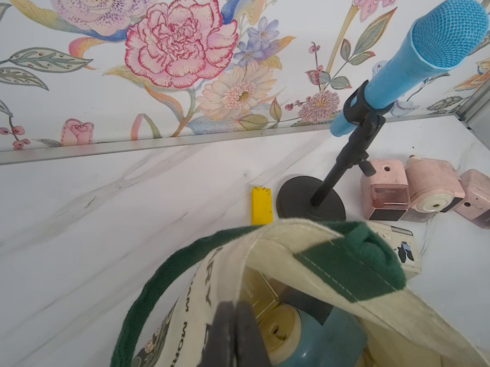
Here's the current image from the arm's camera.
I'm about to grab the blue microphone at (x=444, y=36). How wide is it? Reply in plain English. I'd put it at 4.1 cm.
